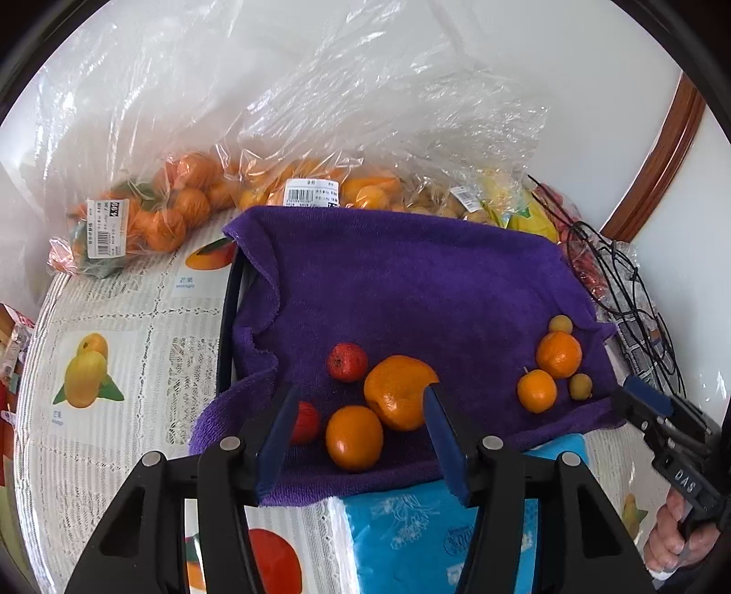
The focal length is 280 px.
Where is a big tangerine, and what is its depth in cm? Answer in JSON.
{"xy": [400, 392], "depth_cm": 14.5}
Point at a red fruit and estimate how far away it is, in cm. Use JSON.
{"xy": [347, 362], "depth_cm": 16.6}
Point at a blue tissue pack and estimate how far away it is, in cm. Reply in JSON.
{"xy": [411, 539], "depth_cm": 8.6}
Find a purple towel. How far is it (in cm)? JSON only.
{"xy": [411, 283], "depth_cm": 23.9}
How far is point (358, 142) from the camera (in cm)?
21.0
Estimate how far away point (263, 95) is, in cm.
17.0
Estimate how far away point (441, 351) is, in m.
0.207
